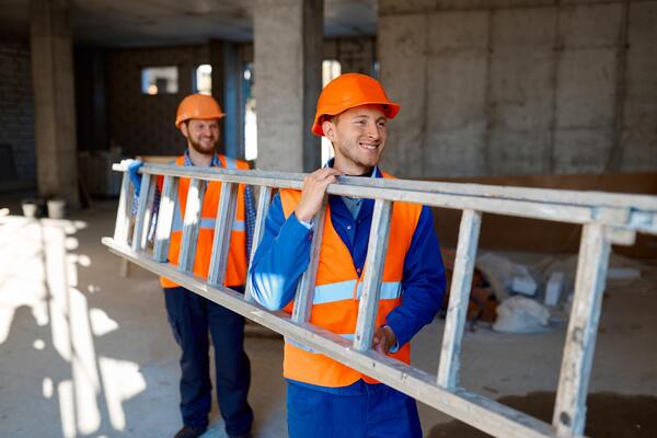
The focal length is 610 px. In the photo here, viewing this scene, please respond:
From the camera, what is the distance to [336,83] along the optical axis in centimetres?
235

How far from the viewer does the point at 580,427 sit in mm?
1339

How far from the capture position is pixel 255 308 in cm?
239

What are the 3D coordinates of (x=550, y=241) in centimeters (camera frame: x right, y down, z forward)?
(364, 37, 1002)

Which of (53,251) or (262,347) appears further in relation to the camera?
(53,251)

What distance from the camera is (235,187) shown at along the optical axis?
9.16 ft

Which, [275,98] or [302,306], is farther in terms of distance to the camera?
[275,98]

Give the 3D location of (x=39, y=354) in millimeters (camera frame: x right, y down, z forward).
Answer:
(-2563, 1201, 5426)

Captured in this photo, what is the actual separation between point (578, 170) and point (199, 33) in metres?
13.9

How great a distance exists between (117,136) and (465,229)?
968 inches

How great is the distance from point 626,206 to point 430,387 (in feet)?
2.32

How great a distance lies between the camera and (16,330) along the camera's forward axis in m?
6.06

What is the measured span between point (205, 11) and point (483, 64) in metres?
8.90

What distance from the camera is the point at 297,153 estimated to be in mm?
7543

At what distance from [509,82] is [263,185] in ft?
27.3

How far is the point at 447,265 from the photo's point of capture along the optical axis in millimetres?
6758

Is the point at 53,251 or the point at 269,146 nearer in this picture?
the point at 269,146

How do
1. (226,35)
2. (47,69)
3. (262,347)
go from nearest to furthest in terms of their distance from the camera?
(262,347) → (47,69) → (226,35)

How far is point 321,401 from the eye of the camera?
2268mm

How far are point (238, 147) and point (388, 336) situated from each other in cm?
2028

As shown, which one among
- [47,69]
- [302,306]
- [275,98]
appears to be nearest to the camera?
[302,306]

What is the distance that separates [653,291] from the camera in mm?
7637

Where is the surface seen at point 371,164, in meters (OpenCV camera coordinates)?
(0.16, -0.21, 2.32)
